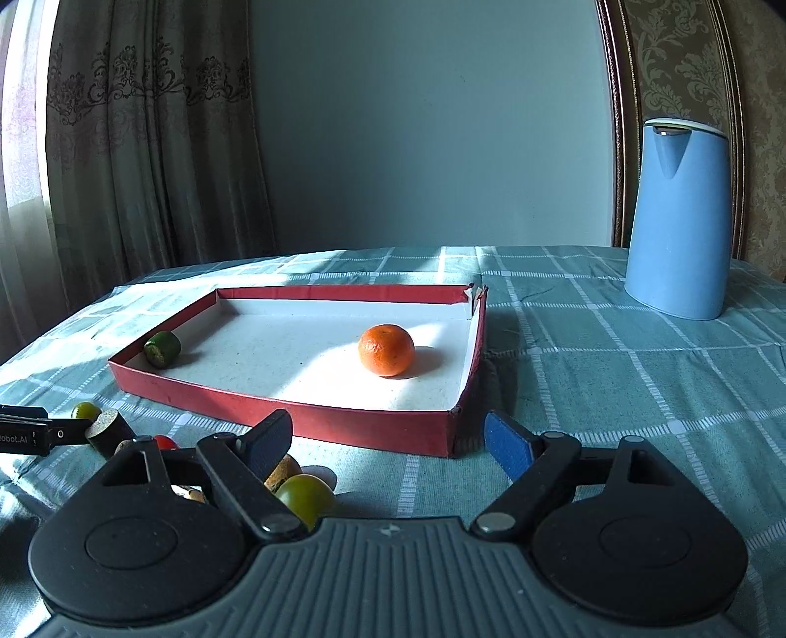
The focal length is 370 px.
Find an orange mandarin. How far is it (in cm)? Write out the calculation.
Location: (386, 350)
Edges: (358, 354), (415, 348)
Apparent size = sqrt((415 - 358)^2 + (354 - 348)^2) = 57 px
Real size: about 4.3 cm
Distance from the camera = focal length * real size / apparent size = 370 * 4.3 / 57 = 27.9 cm
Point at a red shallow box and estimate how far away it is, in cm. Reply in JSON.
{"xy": [315, 413], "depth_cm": 20.8}
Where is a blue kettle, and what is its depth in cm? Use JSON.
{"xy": [681, 219], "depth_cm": 30.2}
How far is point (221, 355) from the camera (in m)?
0.34
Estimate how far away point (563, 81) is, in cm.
76.5
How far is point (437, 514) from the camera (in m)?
0.17
